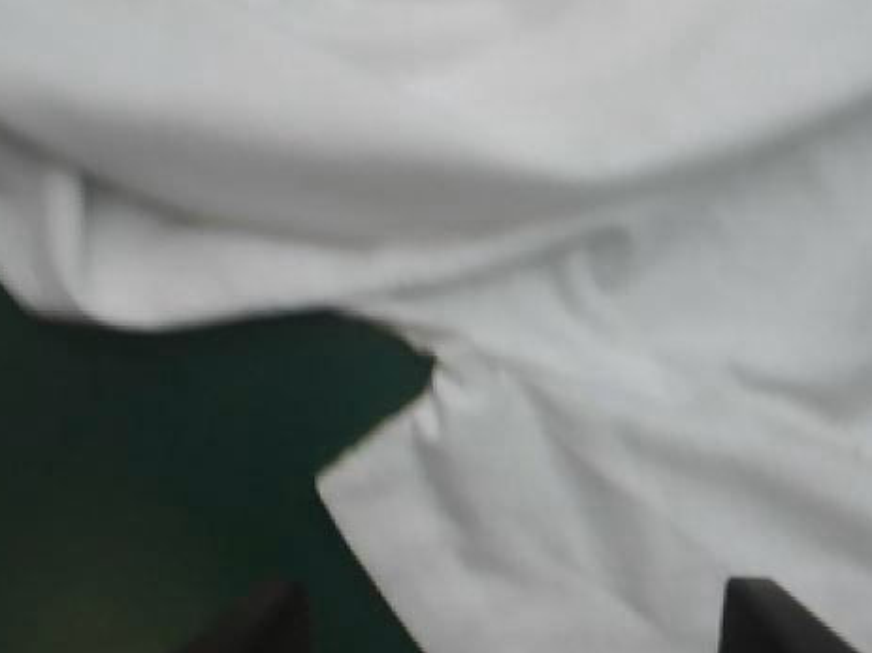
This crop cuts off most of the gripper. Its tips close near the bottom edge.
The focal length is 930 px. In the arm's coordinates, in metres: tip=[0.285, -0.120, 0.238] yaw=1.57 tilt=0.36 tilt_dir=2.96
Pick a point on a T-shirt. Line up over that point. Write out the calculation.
T-shirt: at (671, 279)
Going straight down, the gripper lands at: (483, 504)
Gap right in the picture ≈ 0.060 m
Gap up in the picture ≈ 0.065 m
Picture right, in the arm's axes = (cos(yaw), sin(yaw)) = (cos(1.57), sin(1.57)) = (0.001, 1.000)
Picture up, in the arm's axes = (-sin(yaw), cos(yaw)) = (-1.000, 0.001)
Move = gap right * picture right + gap up * picture up = 0.060 * (0.001, 1.000) + 0.065 * (-1.000, 0.001) = (-0.065, 0.060) m
New position = tip + move = (0.285, -0.120) + (-0.065, 0.060) = (0.220, -0.060) m
Distance to move = sqrt((-0.065)^2 + 0.060^2) = 0.088 m
Lined up to begin with (within 0.02 m)? 0.088 >= 0.02, so no
